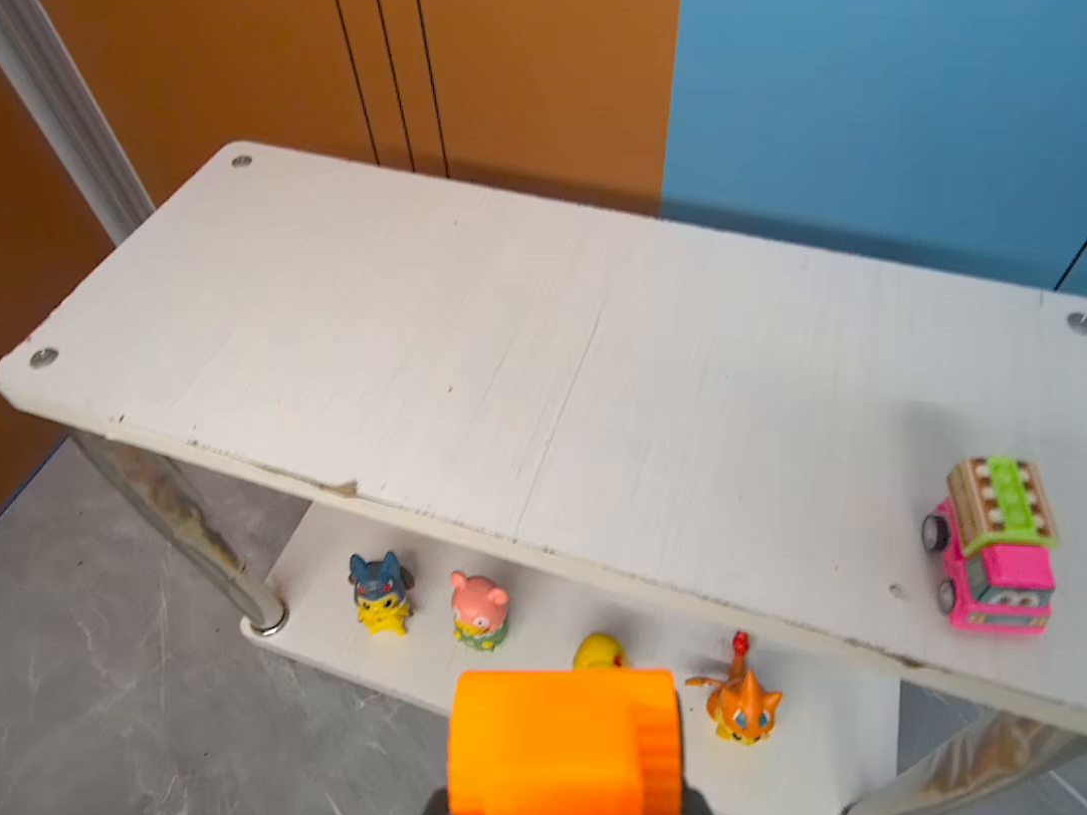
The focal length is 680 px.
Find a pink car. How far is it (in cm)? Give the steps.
Location: (995, 595)
Edge pixels: (957, 628), (999, 544)
Size in the image = sqrt((999 - 957)^2 + (628 - 544)^2) = 94 px
Physical size ≈ 3.0 cm
Distance from the camera = focal length * physical size / size in the image = 680 * 3.0 / 94 = 21.7 cm
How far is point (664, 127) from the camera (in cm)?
53.8
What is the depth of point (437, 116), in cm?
59.6
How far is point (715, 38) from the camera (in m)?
0.477
